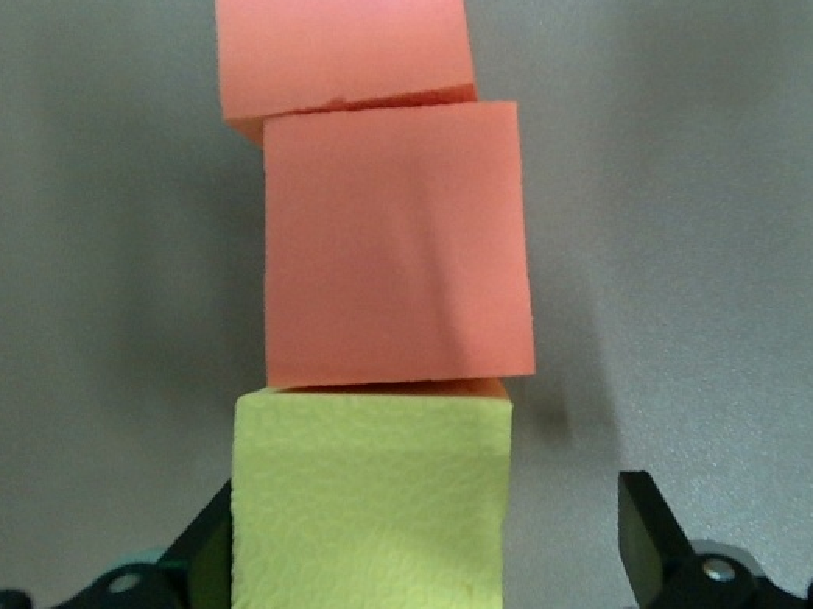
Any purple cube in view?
no
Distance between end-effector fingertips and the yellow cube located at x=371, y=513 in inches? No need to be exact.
2 inches
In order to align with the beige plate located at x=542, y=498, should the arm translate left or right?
not visible
